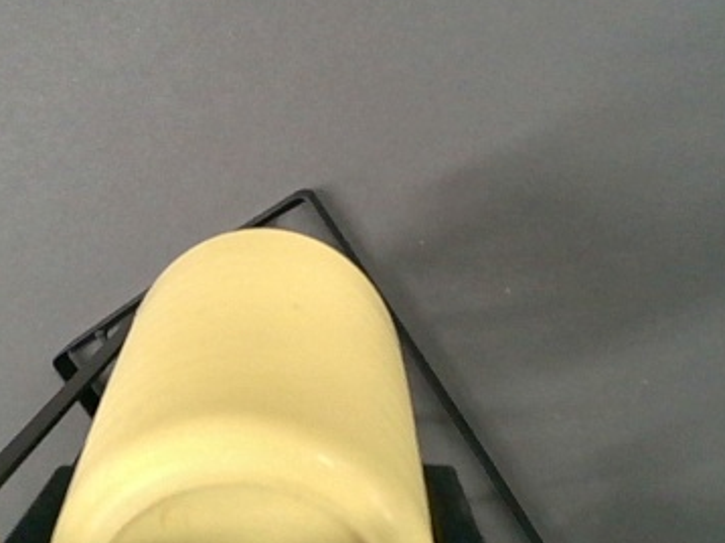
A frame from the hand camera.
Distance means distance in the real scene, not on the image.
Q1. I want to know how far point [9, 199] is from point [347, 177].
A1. 5.5 inches

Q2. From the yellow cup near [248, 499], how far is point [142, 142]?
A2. 8.7 inches

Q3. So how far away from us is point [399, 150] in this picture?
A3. 11.6 inches

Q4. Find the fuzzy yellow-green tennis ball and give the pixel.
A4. not in view

